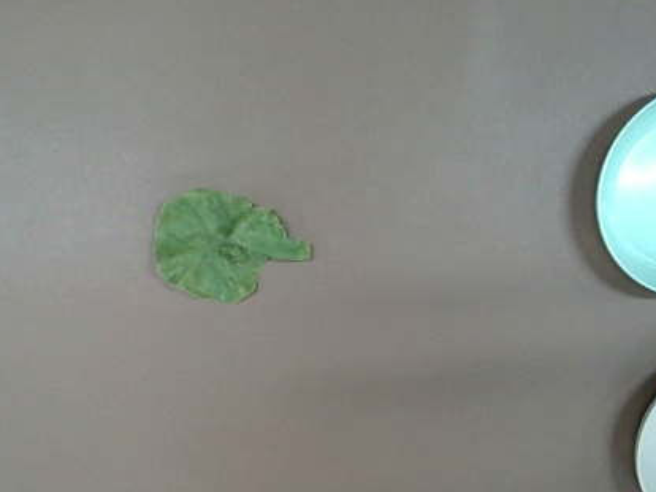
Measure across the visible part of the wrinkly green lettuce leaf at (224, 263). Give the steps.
Physical span ≈ 9.9 cm
Opposite edges: (213, 299), (246, 201)
Span in the image = √((246 - 213)² + (299 - 201)²) = 103 px
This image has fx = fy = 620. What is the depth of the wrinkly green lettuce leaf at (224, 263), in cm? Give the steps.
Depth = focal length · physical span / span in the image = 620 · 9.9 / 103 = 59.6 cm
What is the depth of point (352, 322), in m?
0.61
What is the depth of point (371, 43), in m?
0.57
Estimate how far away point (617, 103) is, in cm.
57.8
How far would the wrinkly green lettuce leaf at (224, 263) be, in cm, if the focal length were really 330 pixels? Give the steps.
Depth = focal length · physical span / span in the image = 330 · 9.9 / 103 = 31.7 cm
